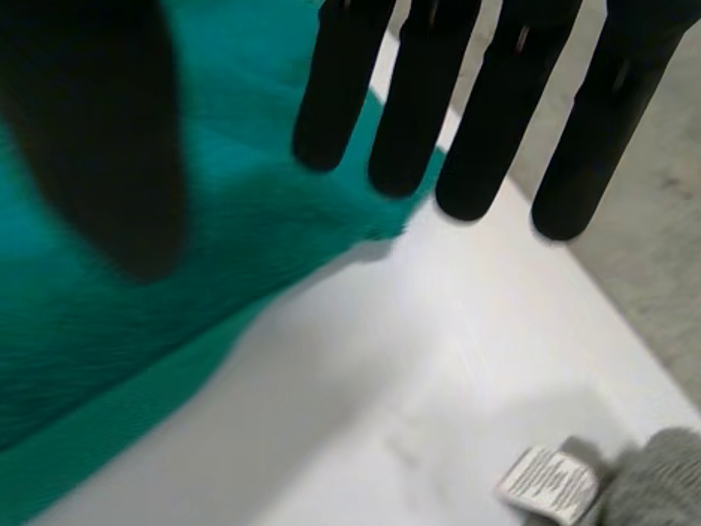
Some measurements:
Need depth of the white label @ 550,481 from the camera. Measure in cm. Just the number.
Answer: 26.0
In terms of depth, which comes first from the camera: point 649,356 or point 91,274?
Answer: point 91,274
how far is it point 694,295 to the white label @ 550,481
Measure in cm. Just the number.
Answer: 34.6
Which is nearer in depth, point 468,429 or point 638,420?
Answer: point 468,429
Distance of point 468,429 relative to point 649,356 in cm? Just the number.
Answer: 34.9
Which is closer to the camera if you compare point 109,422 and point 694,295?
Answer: point 109,422
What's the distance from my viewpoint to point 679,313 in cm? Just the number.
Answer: 53.0
